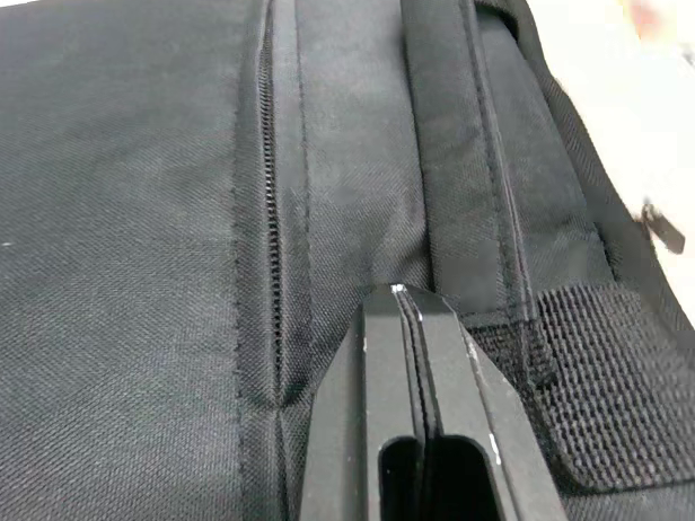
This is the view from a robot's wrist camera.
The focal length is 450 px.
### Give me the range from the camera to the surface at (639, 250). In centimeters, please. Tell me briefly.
Seen from the camera, the surface at (639, 250) lies at a depth of 10.4 centimeters.

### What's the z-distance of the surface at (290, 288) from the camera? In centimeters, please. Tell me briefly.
Measured from the camera, the surface at (290, 288) is 9.6 centimeters away.

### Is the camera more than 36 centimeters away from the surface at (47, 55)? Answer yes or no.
No.

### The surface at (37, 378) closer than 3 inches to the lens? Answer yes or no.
No.

